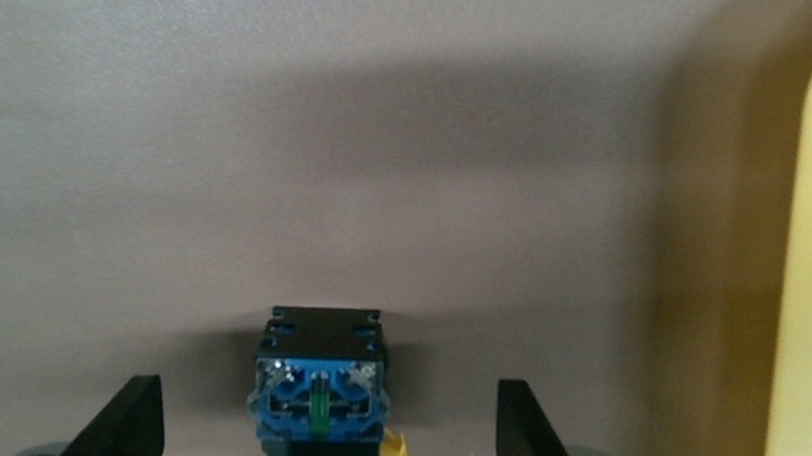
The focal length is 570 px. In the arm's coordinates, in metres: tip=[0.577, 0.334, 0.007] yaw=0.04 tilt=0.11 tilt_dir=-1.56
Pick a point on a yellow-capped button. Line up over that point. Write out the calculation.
Yellow-capped button: at (319, 412)
Spot straight below the gripper: (336, 393)
Gap right in the image ~ -0.004 m
Gap up in the image ~ 0.007 m (measured parallel to the ground, though from here the point appears below the landing spot)
Image right, in the arm's axes = (cos(yaw), sin(yaw)) = (cos(0.04), sin(0.04)) = (0.999, 0.040)
Image up, in the arm's axes = (-sin(yaw), cos(yaw)) = (-0.040, 0.999)
Move = gap right * image right + gap up * image up = -0.004 * (0.999, 0.040) + 0.007 * (-0.040, 0.999) = (-0.004, 0.007) m
New position = tip + move = (0.577, 0.334) + (-0.004, 0.007) = (0.573, 0.341) m
Length of the move = sqrt((-0.004)**2 + 0.007**2) = 0.008 m
Lined up before the move (within 0.02 m)? 0.008 < 0.02, so yes
